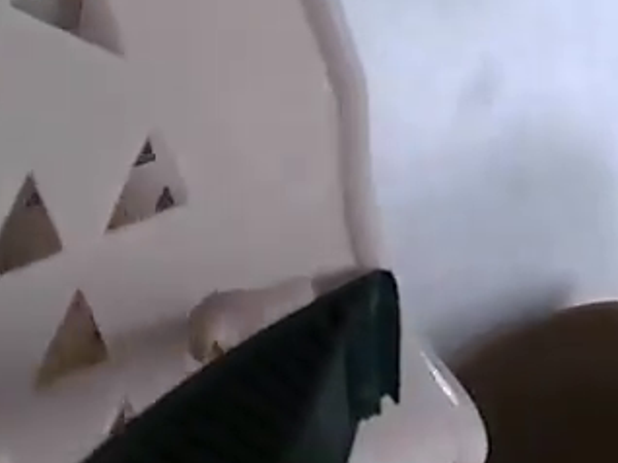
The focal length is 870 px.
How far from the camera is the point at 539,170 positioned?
0.16m

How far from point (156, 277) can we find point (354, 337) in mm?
50

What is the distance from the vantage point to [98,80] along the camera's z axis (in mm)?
153

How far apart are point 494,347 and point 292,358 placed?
0.238ft

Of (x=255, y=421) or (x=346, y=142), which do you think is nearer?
(x=255, y=421)

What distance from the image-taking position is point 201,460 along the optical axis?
9.7 centimetres

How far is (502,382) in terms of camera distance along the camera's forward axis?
0.17 m

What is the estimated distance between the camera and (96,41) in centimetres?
15.4

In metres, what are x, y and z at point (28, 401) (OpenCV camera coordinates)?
(-0.047, 0.028, 0.160)

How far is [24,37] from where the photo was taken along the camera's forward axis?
0.493 feet

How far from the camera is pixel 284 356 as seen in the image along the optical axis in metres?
0.11

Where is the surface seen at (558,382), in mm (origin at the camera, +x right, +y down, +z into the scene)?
(48, 29, 168)

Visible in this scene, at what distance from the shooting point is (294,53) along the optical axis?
152 mm

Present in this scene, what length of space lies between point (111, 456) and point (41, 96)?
0.250 feet

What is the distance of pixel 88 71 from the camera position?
15.2 cm

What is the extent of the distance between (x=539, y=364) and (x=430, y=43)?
0.07 meters

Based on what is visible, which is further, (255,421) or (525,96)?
(525,96)

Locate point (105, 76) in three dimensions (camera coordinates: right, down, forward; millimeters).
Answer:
(-34, -26, 152)

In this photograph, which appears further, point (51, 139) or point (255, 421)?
point (51, 139)

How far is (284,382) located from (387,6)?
7.3 centimetres

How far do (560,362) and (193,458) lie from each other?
9.5cm
